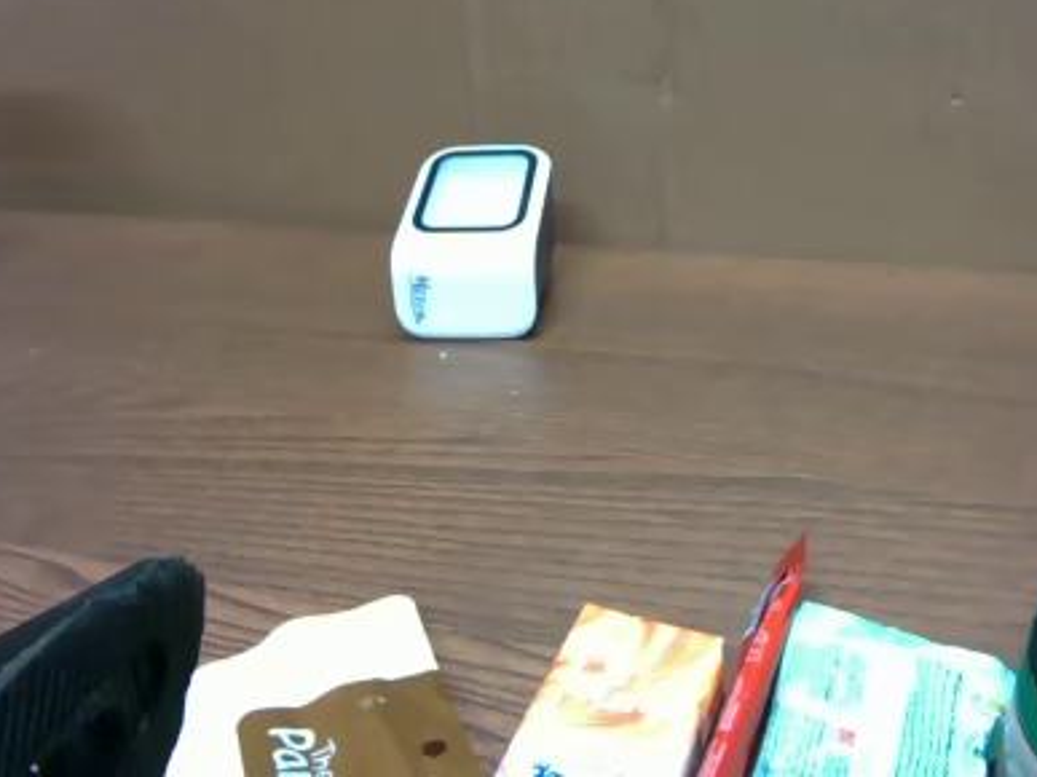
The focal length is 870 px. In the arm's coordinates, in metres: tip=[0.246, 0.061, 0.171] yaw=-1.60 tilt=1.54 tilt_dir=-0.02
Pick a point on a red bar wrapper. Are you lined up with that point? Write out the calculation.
Red bar wrapper: pixel (740, 705)
Where the gripper would land if lowered straight down: below the image
Error right in the image ≈ 0.028 m
Error up in the image ≈ 0.110 m
Image right, in the arm's axes = (cos(yaw), sin(yaw)) = (cos(-1.60), sin(-1.60)) = (-0.029, -1.000)
Image up, in the arm's axes = (-sin(yaw), cos(yaw)) = (1.000, -0.029)
Move = error right × image right + error up × image up = 0.028 × (-0.029, -1.000) + 0.110 × (1.000, -0.029) = (0.109, -0.031) m
Goal = tip + move = (0.246, 0.061) + (0.109, -0.031) = (0.355, 0.030) m
Length of the move = √(0.109² + (-0.031)²) = 0.113 m
Lined up (within 0.02 m)? 0.113 ≥ 0.02, so no
